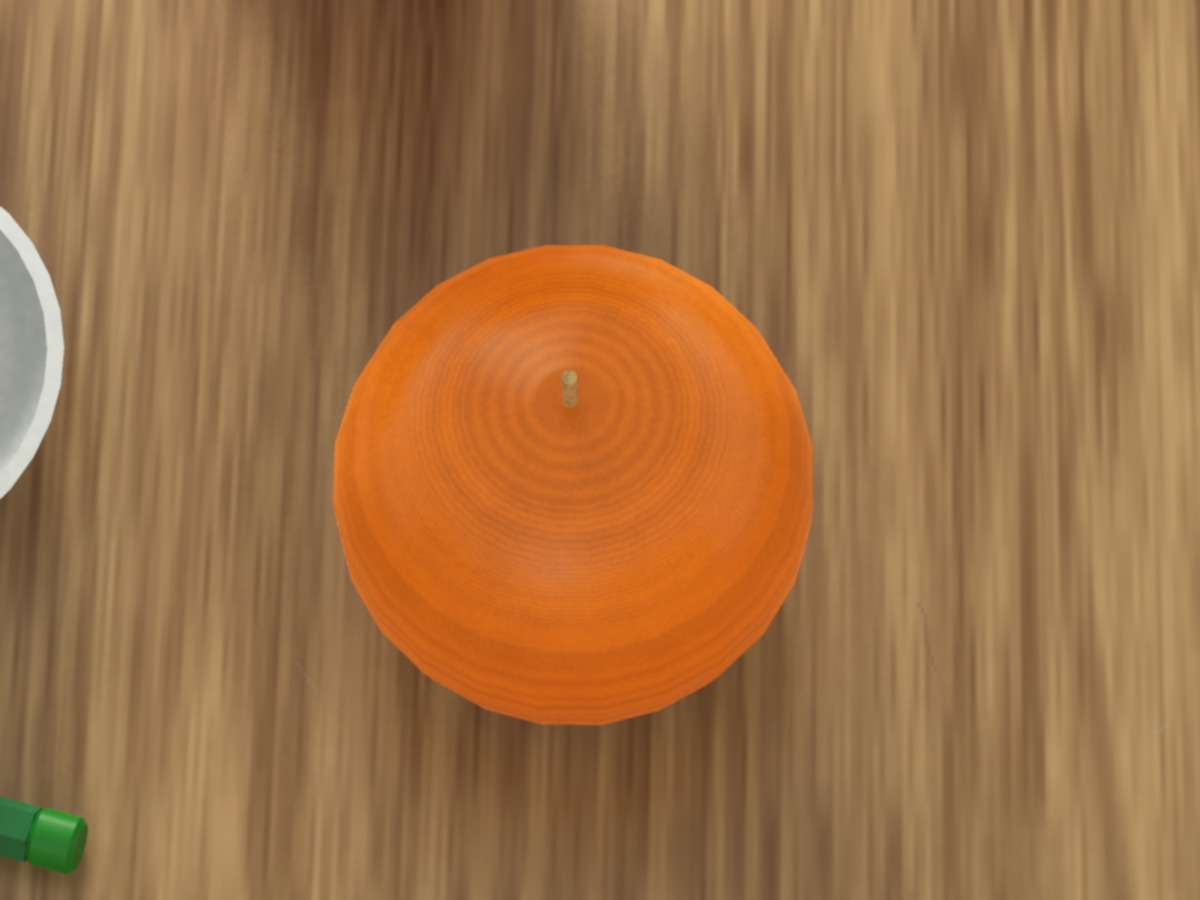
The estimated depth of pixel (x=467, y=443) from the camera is 77.0 cm.
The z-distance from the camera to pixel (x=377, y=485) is 78.0 cm.
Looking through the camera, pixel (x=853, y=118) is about 87.5 cm away.
